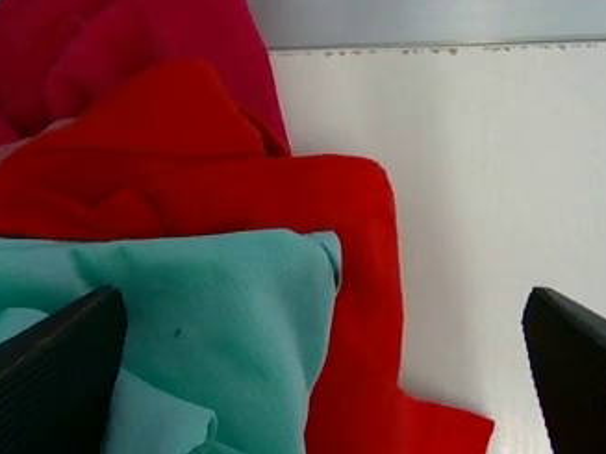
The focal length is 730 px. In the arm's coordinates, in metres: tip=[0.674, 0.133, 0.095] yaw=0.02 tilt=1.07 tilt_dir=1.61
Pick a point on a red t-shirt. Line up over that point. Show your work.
Red t-shirt: pixel (180, 154)
Spot straight below the gripper: (322, 311)
Offset right in the image ≈ -0.031 m
Offset up in the image ≈ 0.035 m
Image right, in the arm's axes = (cos(yaw), sin(yaw)) = (cos(0.02), sin(0.02)) = (1.000, 0.020)
Image up, in the arm's axes = (-sin(yaw), cos(yaw)) = (-0.020, 1.000)
Move = offset right × image right + offset up × image up = -0.031 × (1.000, 0.020) + 0.035 × (-0.020, 1.000) = (-0.032, 0.034) m
Target = tip + move = (0.674, 0.133) + (-0.032, 0.034) = (0.642, 0.167) m
Distance to move = √((-0.032)² + 0.034²) = 0.047 m
Lined up before the move (within 0.02 m)? 0.047 ≥ 0.02, so no
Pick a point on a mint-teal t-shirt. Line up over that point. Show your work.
Mint-teal t-shirt: pixel (210, 332)
Spot straight below the gripper: (322, 311)
Offset right in the image ≈ -0.019 m
Offset up in the image ≈ -0.005 m
Image right, in the arm's axes = (cos(yaw), sin(yaw)) = (cos(0.02), sin(0.02)) = (1.000, 0.020)
Image up, in the arm's axes = (-sin(yaw), cos(yaw)) = (-0.020, 1.000)
Move = offset right × image right + offset up × image up = -0.019 × (1.000, 0.020) + (-0.005) × (-0.020, 1.000) = (-0.019, -0.005) m
Target = tip + move = (0.674, 0.133) + (-0.019, -0.005) = (0.655, 0.128) m
Distance to move = √((-0.019)² + (-0.005)²) = 0.01965 m
Lined up before the move (within 0.02 m)? 0.01965 < 0.02, so yes
